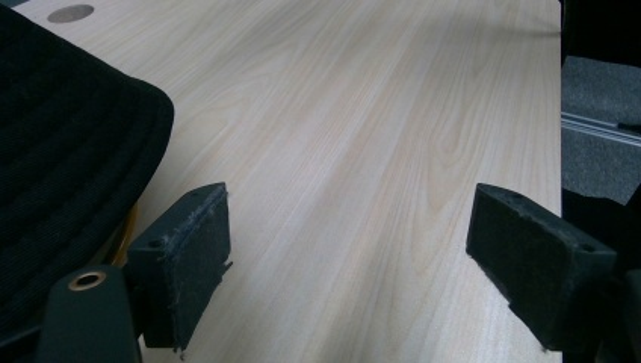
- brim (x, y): column 67, row 159
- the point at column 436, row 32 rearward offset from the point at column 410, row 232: 14 cm.
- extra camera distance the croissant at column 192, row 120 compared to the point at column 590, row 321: Croissant not visible.
